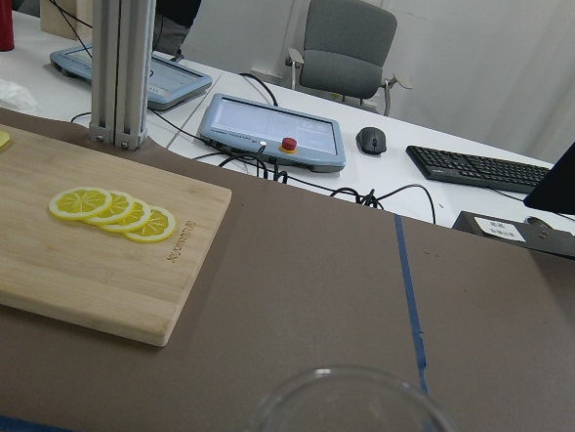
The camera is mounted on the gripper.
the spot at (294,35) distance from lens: 2.357 metres
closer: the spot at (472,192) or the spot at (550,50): the spot at (472,192)
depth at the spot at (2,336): 0.355 metres
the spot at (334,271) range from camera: 0.518 metres
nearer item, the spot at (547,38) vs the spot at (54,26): the spot at (54,26)
